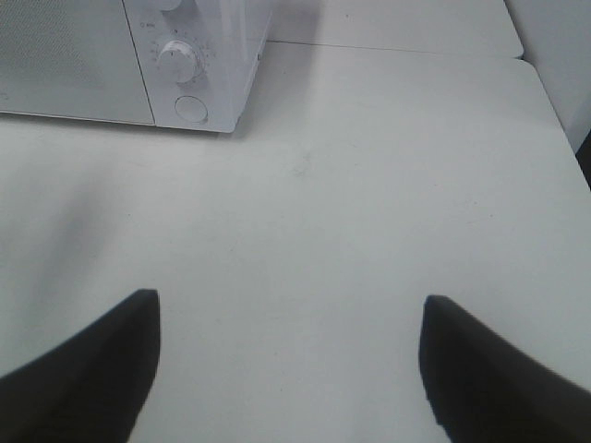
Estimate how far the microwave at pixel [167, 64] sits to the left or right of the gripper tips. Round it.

left: 12 cm

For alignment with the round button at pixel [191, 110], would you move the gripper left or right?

left

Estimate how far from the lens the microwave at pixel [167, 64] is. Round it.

approximately 46 cm

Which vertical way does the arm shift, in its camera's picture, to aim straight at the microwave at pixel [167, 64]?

up

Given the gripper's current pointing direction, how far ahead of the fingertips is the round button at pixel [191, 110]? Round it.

approximately 42 cm

